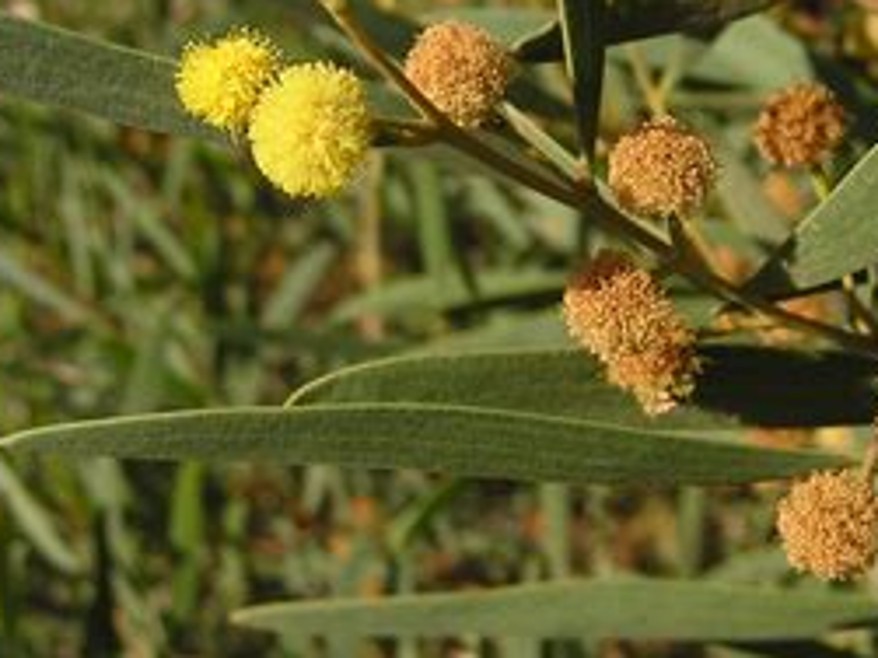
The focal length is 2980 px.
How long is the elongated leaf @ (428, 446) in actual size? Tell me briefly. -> 6.3 cm end to end.
